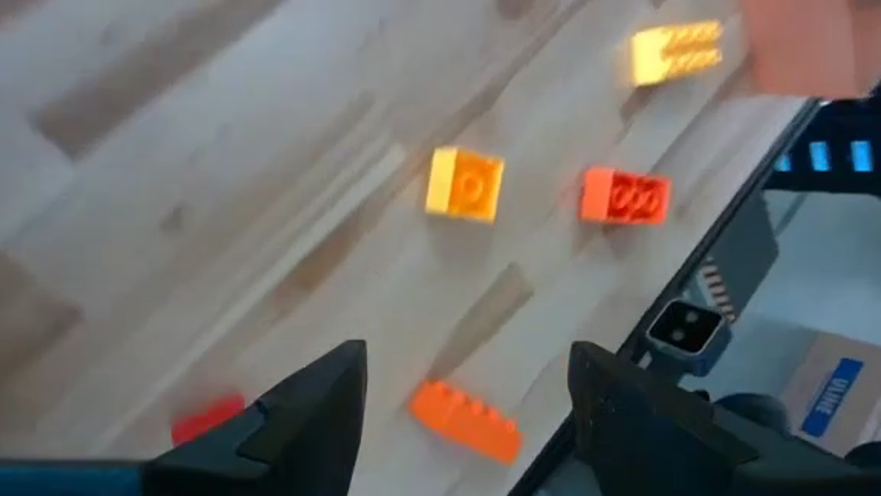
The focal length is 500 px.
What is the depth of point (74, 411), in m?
0.204
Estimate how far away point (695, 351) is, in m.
0.373
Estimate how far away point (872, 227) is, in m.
2.491
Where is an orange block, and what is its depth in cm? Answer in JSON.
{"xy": [450, 412], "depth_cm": 27.8}
